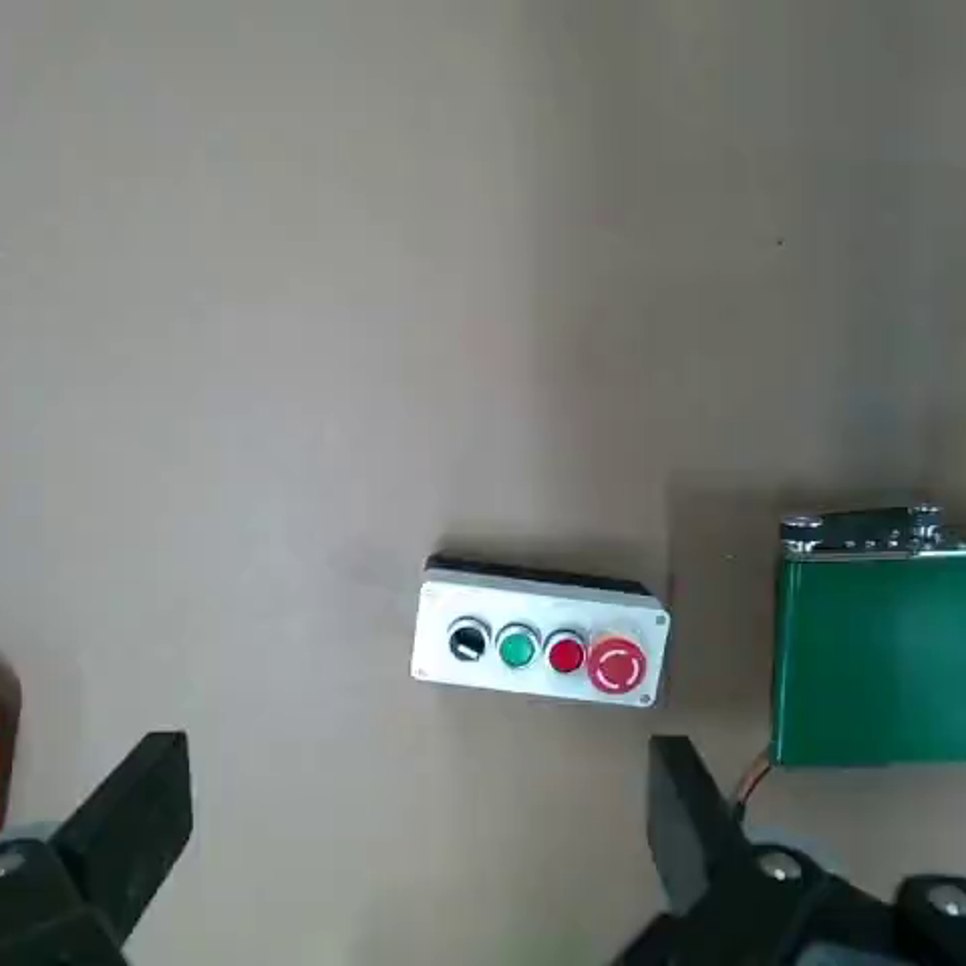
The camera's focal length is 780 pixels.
<question>Give the straight-line distance between the control box located at (500, 628) and the tool tip.</question>
<answer>I'd put it at 37.5 cm.</answer>
